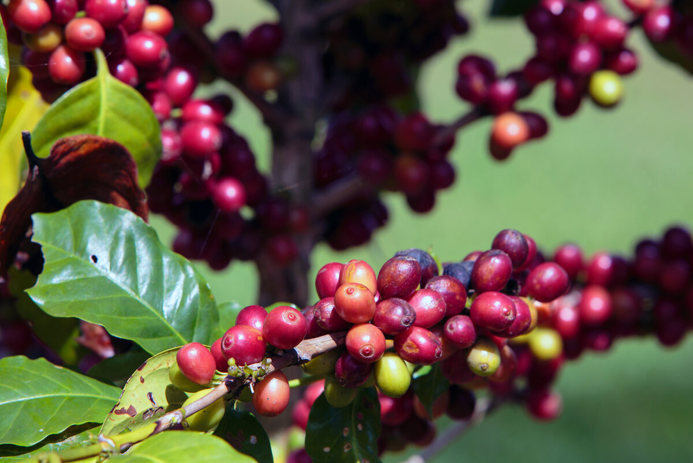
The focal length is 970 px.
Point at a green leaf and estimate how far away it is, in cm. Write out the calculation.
Position in the image: (120, 277)
Edge pixels: (34, 227), (217, 334)
Size in the image = √((217 - 34)² + (334 - 227)²) = 212 px
True size ≈ 7.4 cm
Distance from the camera = focal length · true size / size in the image = 970 · 7.4 / 212 = 33.9 cm
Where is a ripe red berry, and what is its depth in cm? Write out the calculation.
Position in the image: (284, 327)
Edge pixels: (262, 329), (307, 325)
Size in the image = √((307 - 262)² + (329 - 325)²) = 45 px
True size ≈ 1.3 cm
Distance from the camera = focal length · true size / size in the image = 970 · 1.3 / 45 = 28.0 cm
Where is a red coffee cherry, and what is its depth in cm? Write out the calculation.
Position in the image: (271, 394)
Edge pixels: (263, 415), (280, 370)
Size in the image = √((280 - 263)² + (415 - 370)²) = 48 px
True size ≈ 1.4 cm
Distance from the camera = focal length · true size / size in the image = 970 · 1.4 / 48 = 28.3 cm
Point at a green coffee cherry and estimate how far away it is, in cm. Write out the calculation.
Position in the image: (392, 375)
Edge pixels: (385, 352), (398, 396)
Size in the image = √((398 - 385)² + (396 - 352)²) = 46 px
True size ≈ 1.4 cm
Distance from the camera = focal length · true size / size in the image = 970 · 1.4 / 46 = 29.5 cm
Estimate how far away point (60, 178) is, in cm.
35.3
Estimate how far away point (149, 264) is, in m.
0.34
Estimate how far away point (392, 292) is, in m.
0.30
